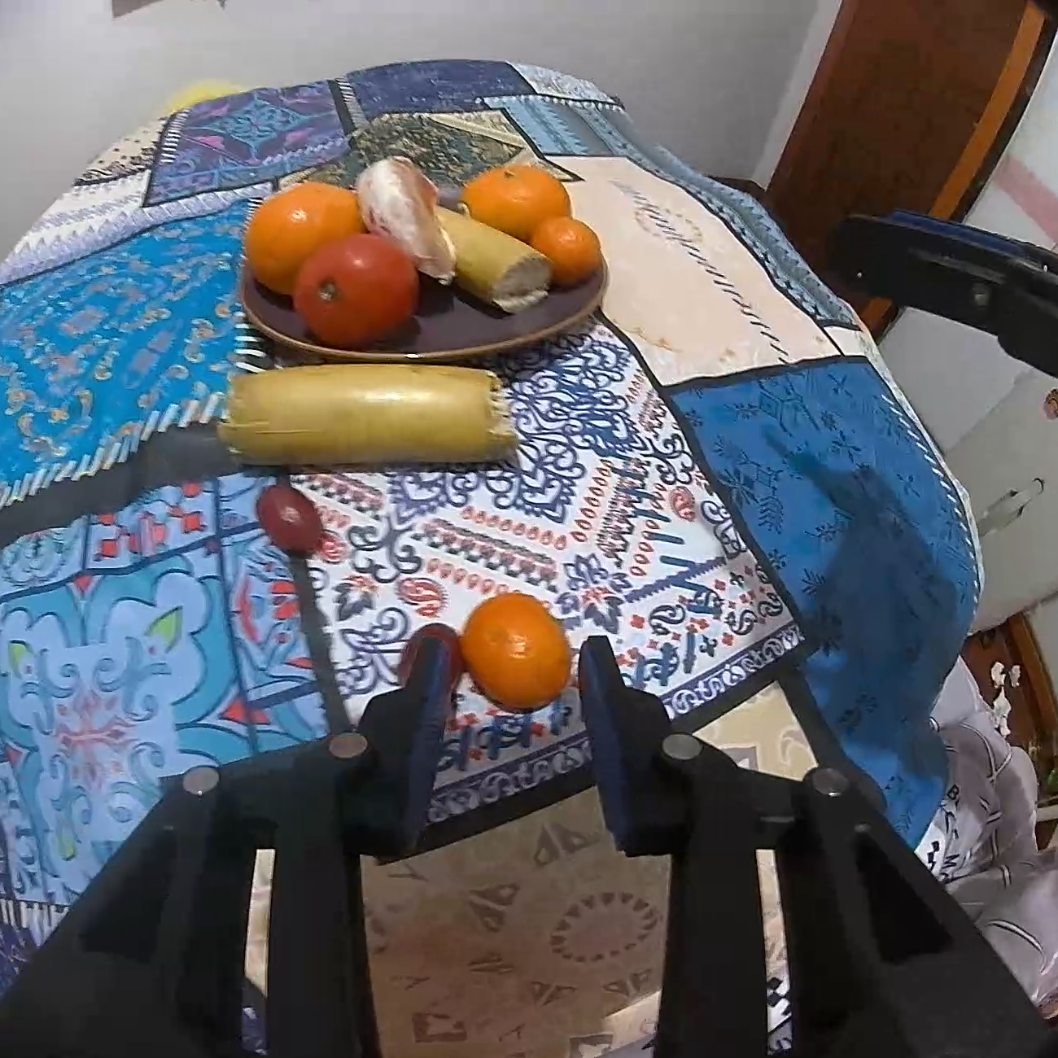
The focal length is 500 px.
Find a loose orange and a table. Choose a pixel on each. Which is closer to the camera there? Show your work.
Loose orange: pixel (513, 649), depth ≈ 13.1 cm
Table: pixel (679, 521), depth ≈ 18.8 cm
Comparison: 13.1 < 18.8
Closer to the camera: loose orange
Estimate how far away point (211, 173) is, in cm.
30.2
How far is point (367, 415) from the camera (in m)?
0.17
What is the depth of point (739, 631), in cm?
16.7
